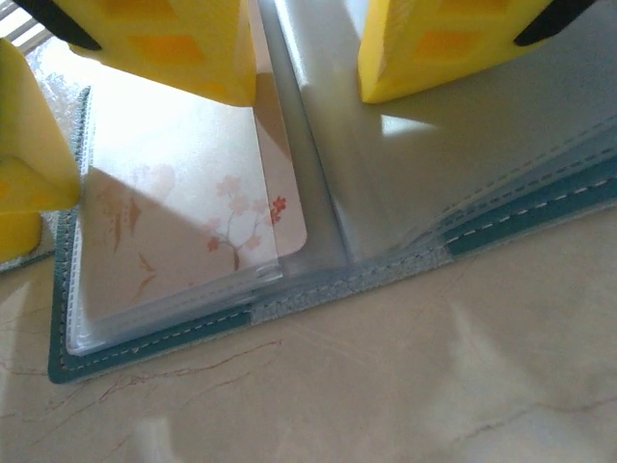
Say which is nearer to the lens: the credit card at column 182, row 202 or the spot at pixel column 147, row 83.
credit card at column 182, row 202
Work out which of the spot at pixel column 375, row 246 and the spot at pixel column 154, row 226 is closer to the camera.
spot at pixel column 375, row 246
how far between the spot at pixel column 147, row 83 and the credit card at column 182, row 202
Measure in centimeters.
5.2
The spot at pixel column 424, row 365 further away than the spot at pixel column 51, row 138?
nope
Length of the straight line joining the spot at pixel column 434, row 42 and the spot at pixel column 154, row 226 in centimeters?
7.8
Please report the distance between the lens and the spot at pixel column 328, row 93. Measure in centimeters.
9.2
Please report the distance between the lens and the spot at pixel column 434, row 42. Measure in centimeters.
7.0
